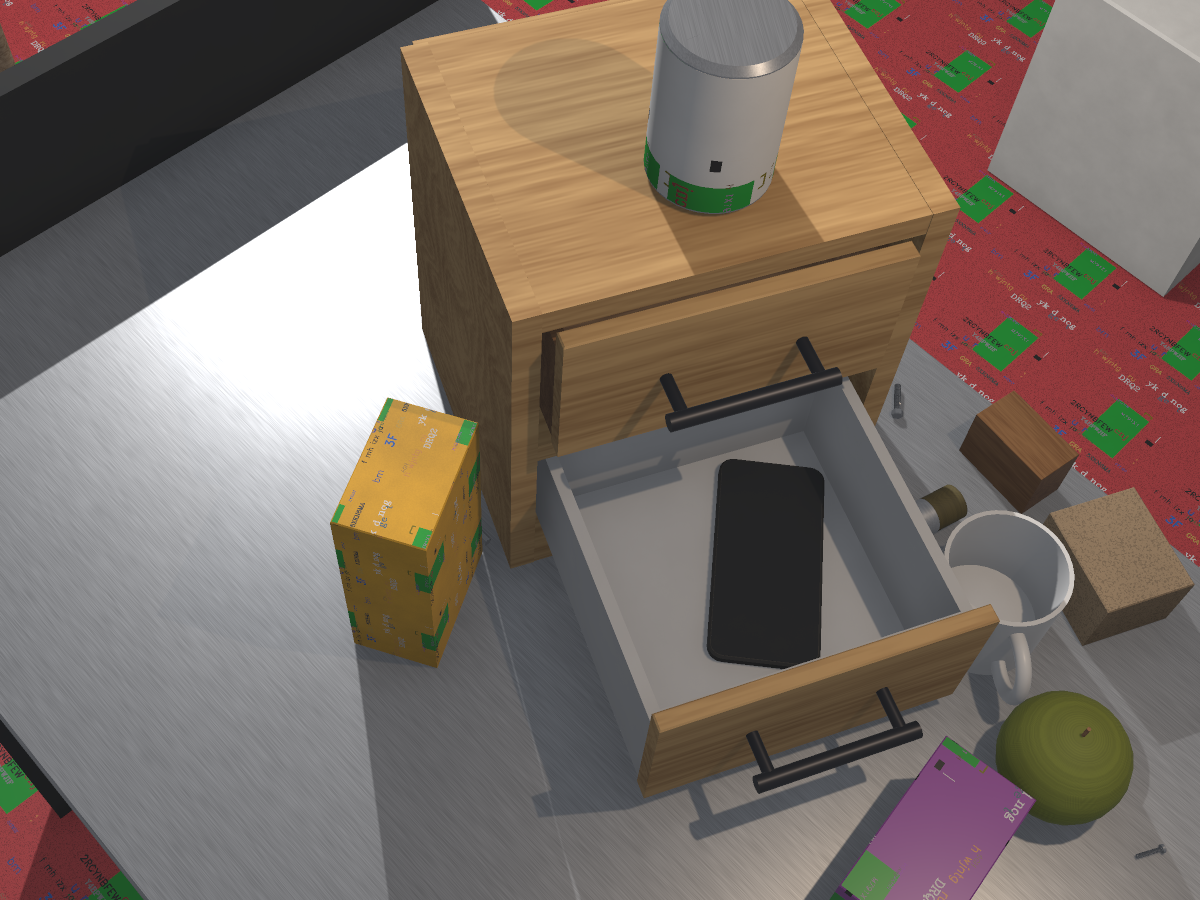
Of the pair the mug near (1015, 587) and the box near (410, 531), the one farther out is the mug.
The camera sees the bolt near (897, 402) at a depth of forty-three inches.
The estimated depth of the spot at (698, 529) from the camera is forty inches.
